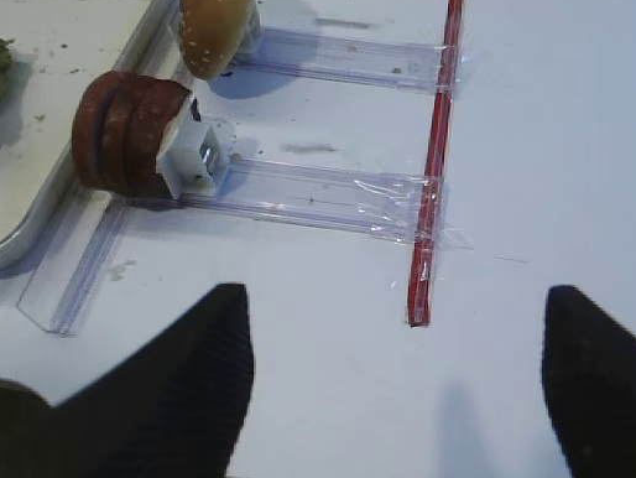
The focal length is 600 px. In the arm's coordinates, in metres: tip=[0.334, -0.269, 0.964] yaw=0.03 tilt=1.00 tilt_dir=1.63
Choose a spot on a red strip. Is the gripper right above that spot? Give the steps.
Red strip: pixel (442, 104)
Going straight down, the gripper lands at: (414, 473)
Offset right in the picture ≈ 0.021 m
Offset up in the picture ≈ 0.208 m
Picture right, in the arm's axes = (cos(yaw), sin(yaw)) = (cos(0.03), sin(0.03)) = (1.000, 0.030)
Picture up, in the arm's axes = (-sin(yaw), cos(yaw)) = (-0.030, 1.000)
Move = offset right × picture right + offset up × picture up = 0.021 × (1.000, 0.030) + 0.208 × (-0.030, 1.000) = (0.015, 0.209) m
New position = tip + move = (0.334, -0.269) + (0.015, 0.209) = (0.349, -0.060) m
Length of the move = √(0.015² + 0.209²) = 0.210 m
Lined up (within 0.02 m)? 0.210 ≥ 0.02, so no
